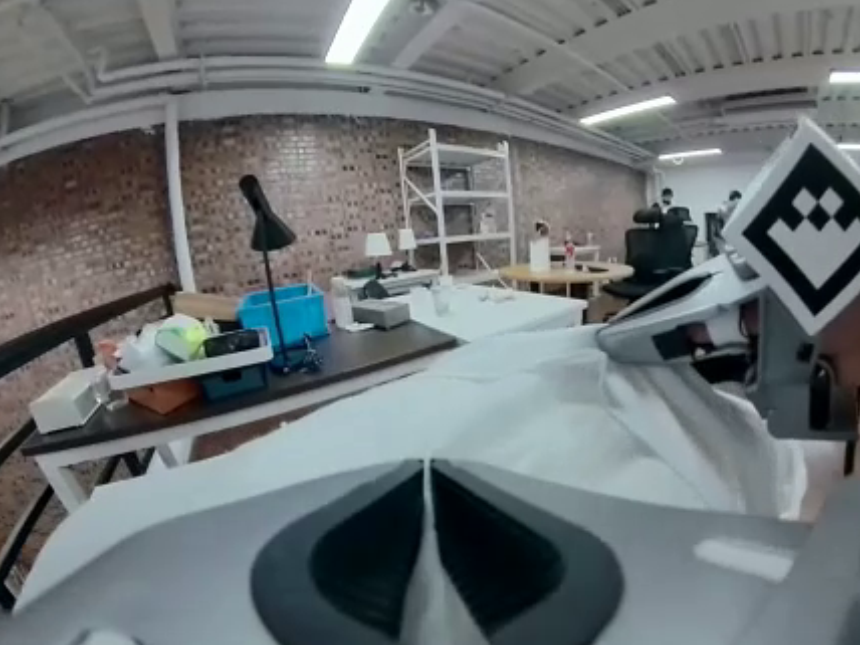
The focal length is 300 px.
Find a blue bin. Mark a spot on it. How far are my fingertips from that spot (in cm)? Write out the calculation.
Where the fingertips would meet: pixel (437, 452), depth ≈ 11.0 cm
Blue bin: pixel (302, 314), depth ≈ 98.9 cm
Forward = object depth − fingertip depth = 98.9 − 11.0 = 87.9 cm
Right of the fingertips ≈ -39.1 cm
Down from the fingertips ≈ -4.6 cm
Total distance = √(forward² + right² + down²) = √(87.9² + (-39.1)² + (-4.6)²) = 96.3 cm
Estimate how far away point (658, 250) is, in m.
2.650
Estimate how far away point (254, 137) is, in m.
2.323
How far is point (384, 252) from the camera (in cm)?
227.3
